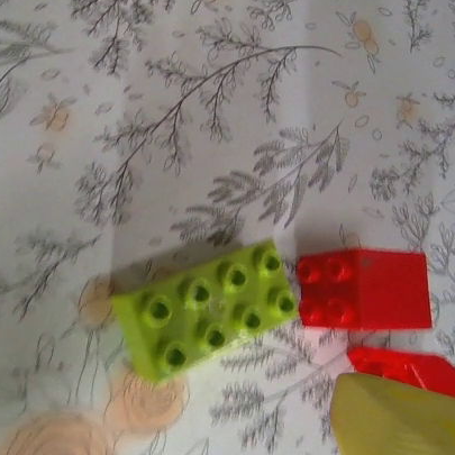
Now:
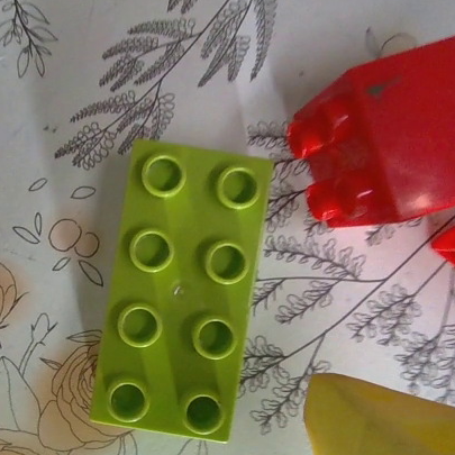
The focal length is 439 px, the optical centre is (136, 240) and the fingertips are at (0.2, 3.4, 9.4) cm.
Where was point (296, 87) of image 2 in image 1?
[303, 240]
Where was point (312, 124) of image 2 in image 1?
[319, 265]
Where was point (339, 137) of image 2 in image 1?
[339, 278]
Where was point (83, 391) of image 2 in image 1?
[143, 391]
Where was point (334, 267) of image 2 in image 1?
[300, 351]
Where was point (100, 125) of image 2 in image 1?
[201, 219]
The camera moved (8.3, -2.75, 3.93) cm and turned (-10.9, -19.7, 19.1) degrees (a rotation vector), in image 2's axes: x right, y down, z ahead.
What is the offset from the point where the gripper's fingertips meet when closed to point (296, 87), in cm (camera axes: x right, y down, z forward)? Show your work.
Same point in image 1: (303, 240)
Lens distortion: small
Corrected for the turn = (303, 240) rotated by (10.9, 19.7, -19.1) degrees = (490, 47)
Shift in x = 490 - 296 = 194 px
Pixels from centre = 490 - 136 = 354 px
Depth = (focal length * move right - pixels from centre * move ahead) / shift = (439 * 8.3 - 354 * 3.93) / 194 = (3643.7 - 1391.22) / 194 = 2252.48 / 194 = 11.6 cm
Right of the camera = (x - centre x) * depth / focal length = (296 - 136) * 11.6 / 439 = 4.2 cm
Down from the camera = (y - centre y) * depth / focal length = (87 - 240) * 11.6 / 439 = -4.0 cm
From the fingertips = (right, down, depth) - fingertips = (4.2, -4.0, 11.6) - (0.2, 3.4, 9.4) = (4.0, -7.4, 2.2) cm
Between the fingers? no
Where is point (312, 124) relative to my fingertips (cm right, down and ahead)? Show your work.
Same point in image 1: (319, 265)
Lens distortion: small
Corrected for the turn = (319, 265) rotated by (10.9, 19.7, -19.1) degrees = (522, 69)
Shift in x = 522 - 312 = 210 px
Pixels from centre = 522 - 136 = 386 px
Depth = (focal length * move right - pixels from centre * move ahead) / shift = (439 * 8.3 - 386 * 3.93) / 210 = (3643.7 - 1516.98) / 210 = 2126.72 / 210 = 10.1 cm
Right of the camera = (x - centre x) * depth / focal length = (312 - 136) * 10.1 / 439 = 4.0 cm
Down from the camera = (y - centre y) * depth / focal length = (124 - 240) * 10.1 / 439 = -2.7 cm
From the fingertips = (right, down, depth) - fingertips = (4.0, -2.7, 10.1) - (0.2, 3.4, 9.4) = (3.8, -6.1, 0.7) cm
Between the fingers? no
